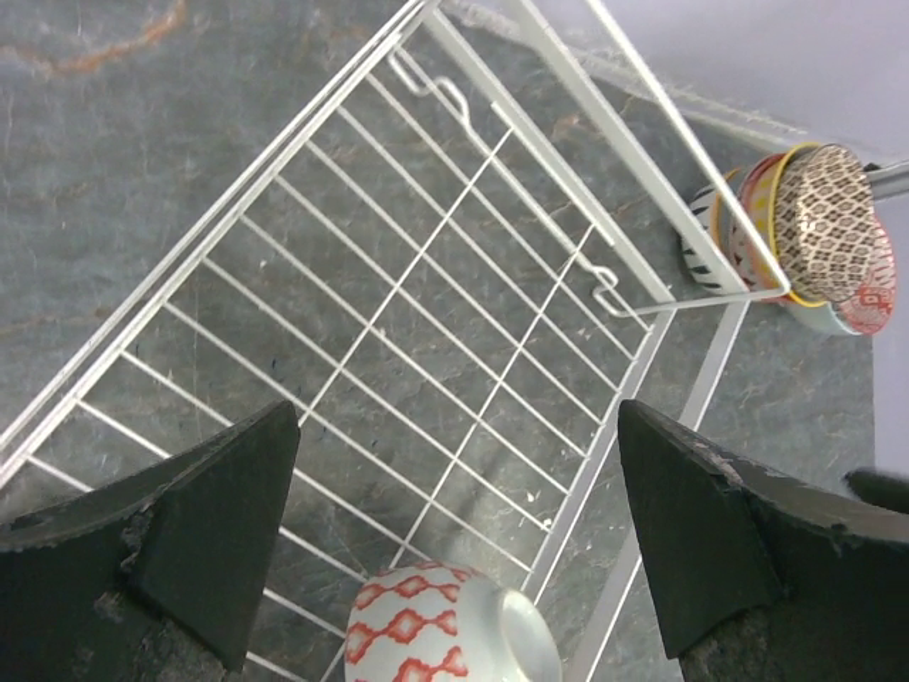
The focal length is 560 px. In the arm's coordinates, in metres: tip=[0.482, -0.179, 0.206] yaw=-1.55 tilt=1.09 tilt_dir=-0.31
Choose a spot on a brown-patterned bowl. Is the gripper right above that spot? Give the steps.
Brown-patterned bowl: pixel (825, 228)
Spot straight below the gripper: (285, 409)
Gap right in the image ≈ 0.347 m
Gap up in the image ≈ 0.124 m
Image right, in the arm's axes = (cos(yaw), sin(yaw)) = (cos(-1.55), sin(-1.55)) = (0.021, -1.000)
Image up, in the arm's axes = (-sin(yaw), cos(yaw)) = (1.000, 0.021)
Move = gap right × image right + gap up × image up = 0.347 × (0.021, -1.000) + 0.124 × (1.000, 0.021) = (0.131, -0.344) m
Goal = tip + move = (0.482, -0.179) + (0.131, -0.344) = (0.613, -0.523) m
Distance to move = √(0.131² + (-0.344)²) = 0.368 m
Lined up (within 0.02 m)? 0.368 ≥ 0.02, so no
